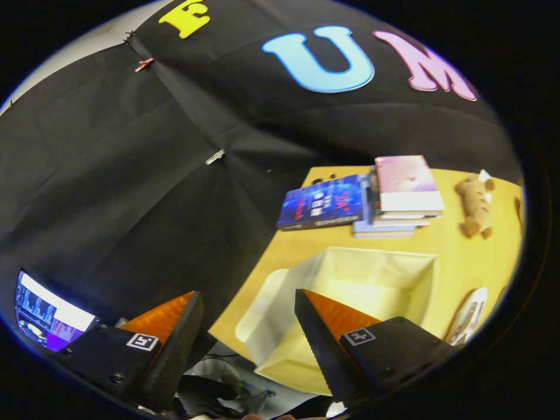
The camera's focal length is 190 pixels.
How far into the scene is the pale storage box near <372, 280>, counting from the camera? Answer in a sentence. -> Its depth is about 13.8in.
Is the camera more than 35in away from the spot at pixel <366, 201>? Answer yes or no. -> No
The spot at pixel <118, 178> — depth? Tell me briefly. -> 18.9in, roughly.
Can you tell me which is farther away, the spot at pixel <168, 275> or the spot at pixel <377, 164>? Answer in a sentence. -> The spot at pixel <168, 275> is farther.
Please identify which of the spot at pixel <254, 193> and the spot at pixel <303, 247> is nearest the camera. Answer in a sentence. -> Pretty sure it's the spot at pixel <303, 247>.
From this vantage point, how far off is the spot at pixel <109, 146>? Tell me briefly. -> Looks like 17.0in.
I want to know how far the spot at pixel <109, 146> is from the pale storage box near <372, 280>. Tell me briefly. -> Roughly 35.4in in a straight line.
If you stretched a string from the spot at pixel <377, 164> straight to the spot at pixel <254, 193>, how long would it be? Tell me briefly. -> Around 24.7in, point to point.
